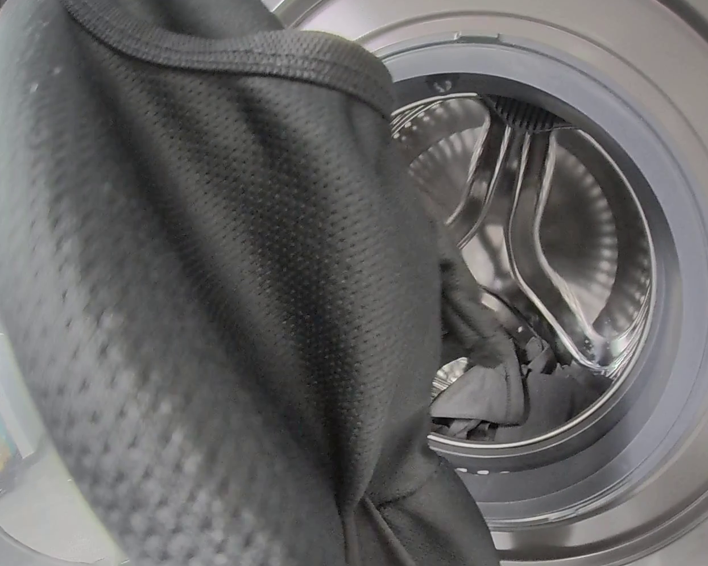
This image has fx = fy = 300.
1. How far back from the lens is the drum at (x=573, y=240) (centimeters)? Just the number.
35.1
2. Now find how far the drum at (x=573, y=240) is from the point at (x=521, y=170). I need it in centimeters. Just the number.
11.3
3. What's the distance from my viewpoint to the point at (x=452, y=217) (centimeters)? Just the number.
42.2
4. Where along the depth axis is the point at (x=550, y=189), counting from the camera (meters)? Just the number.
0.356
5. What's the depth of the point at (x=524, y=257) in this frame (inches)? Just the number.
14.9
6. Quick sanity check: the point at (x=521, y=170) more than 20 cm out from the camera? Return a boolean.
True
